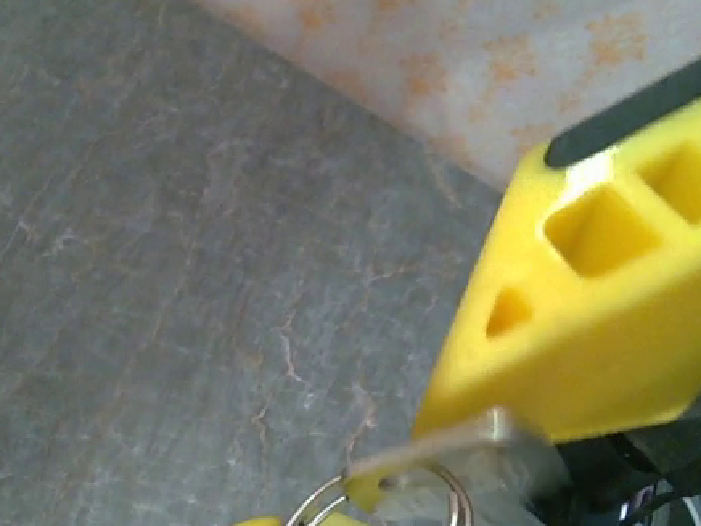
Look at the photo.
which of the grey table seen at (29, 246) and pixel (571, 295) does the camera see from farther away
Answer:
the grey table seen at (29, 246)
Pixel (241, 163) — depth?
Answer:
56.3cm
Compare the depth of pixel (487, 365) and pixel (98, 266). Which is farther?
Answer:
pixel (98, 266)
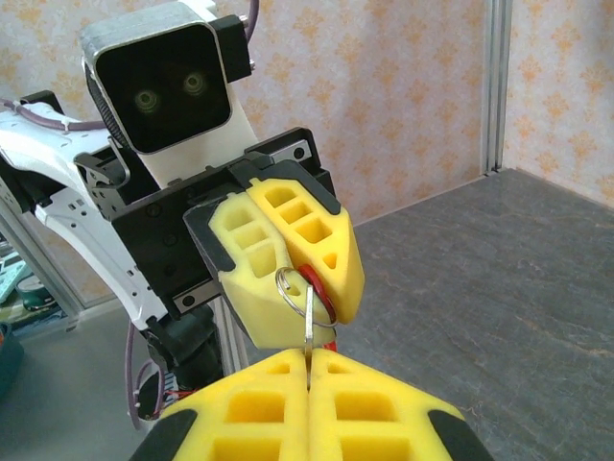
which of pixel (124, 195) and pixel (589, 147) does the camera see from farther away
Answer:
pixel (589, 147)
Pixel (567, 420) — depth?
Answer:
41.2cm
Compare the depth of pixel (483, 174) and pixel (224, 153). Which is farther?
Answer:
pixel (483, 174)
